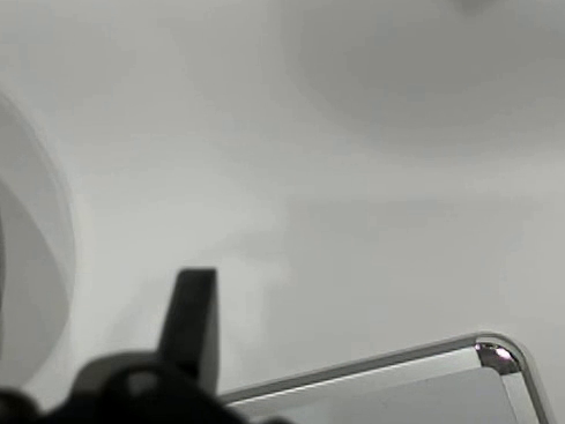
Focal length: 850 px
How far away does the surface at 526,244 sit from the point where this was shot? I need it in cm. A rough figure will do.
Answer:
45 cm
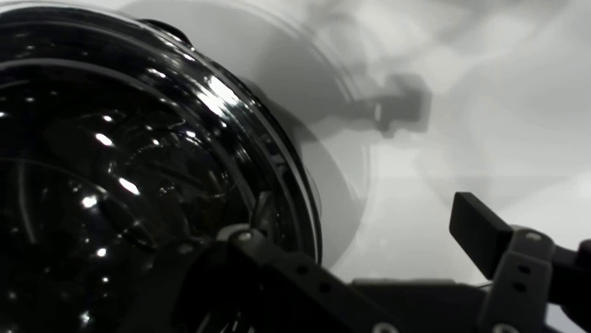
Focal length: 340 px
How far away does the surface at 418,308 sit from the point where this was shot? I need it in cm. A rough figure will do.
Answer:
9 cm
